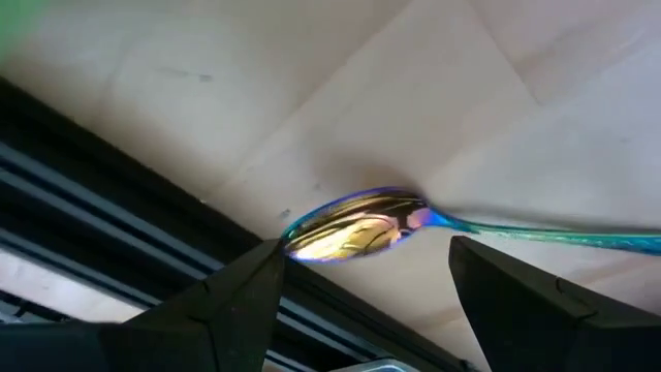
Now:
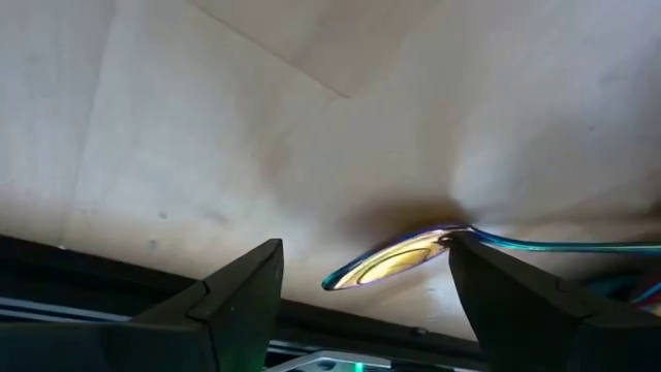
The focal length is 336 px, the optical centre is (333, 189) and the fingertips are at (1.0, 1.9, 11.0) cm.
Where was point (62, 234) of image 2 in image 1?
[213, 189]
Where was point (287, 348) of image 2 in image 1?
[356, 349]
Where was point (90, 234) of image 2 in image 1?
[236, 194]
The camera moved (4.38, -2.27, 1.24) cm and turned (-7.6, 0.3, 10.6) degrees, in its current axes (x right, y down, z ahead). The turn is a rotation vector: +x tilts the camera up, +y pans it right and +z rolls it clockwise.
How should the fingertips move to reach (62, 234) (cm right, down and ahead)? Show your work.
Same point in image 1: (213, 189)
Lens distortion: small
Corrected for the turn = (213, 189) rotated by (7.6, -0.3, -10.6) degrees = (208, 167)
Shift in x = 208 - 62 = 146 px
Pixels from centre = 208 - 333 = -125 px
Depth = (focal length · move right - pixels from centre · move ahead) / shift = (336 · 4.38 - (-125) · 1.24) / 146 = (1471.68 - (-155)) / 146 = 1626.68 / 146 = 11.1 cm
Right of the camera = (x - centre x) · depth / focal length = (62 - 333) · 11.1 / 336 = -9.0 cm
Down from the camera = (y - centre y) · depth / focal length = (234 - 189) · 11.1 / 336 = 1.5 cm
Offset = (right, down, depth) - fingertips = (-9.0, 1.5, 11.1) - (1.0, 1.9, 11.0) = (-10.0, -0.4, 0.1) cm
If I closed now, would that point be between the fingertips? no
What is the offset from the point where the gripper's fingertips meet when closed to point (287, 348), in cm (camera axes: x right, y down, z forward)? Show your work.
Same point in image 1: (356, 349)
Lens distortion: small
Corrected for the turn = (356, 349) rotated by (7.6, -0.3, -10.6) degrees = (377, 291)
Shift in x = 377 - 287 = 90 px
Pixels from centre = 377 - 333 = 44 px
Depth = (focal length · move right - pixels from centre · move ahead) / shift = (336 · 4.38 - 44 · 1.24) / 90 = (1471.68 - 54.56) / 90 = 1417.12 / 90 = 15.7 cm
Right of the camera = (x - centre x) · depth / focal length = (287 - 333) · 15.7 / 336 = -2.1 cm
Down from the camera = (y - centre y) · depth / focal length = (348 - 189) · 15.7 / 336 = 7.4 cm
Offset = (right, down, depth) - fingertips = (-2.1, 7.4, 15.7) - (1.0, 1.9, 11.0) = (-3.1, 5.5, 4.7) cm
If I closed now, would that point be between the fingertips? no
